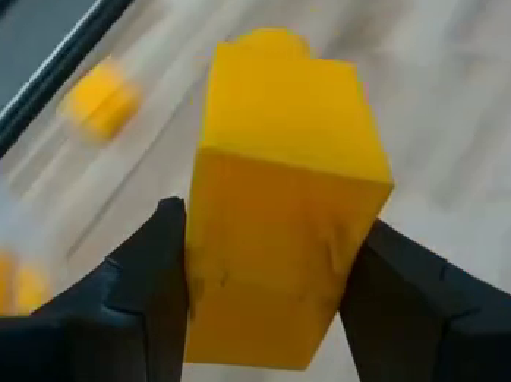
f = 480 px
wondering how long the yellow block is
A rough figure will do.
Around 7 cm
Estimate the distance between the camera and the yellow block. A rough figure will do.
Around 8 cm
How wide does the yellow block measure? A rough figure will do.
Around 3 cm
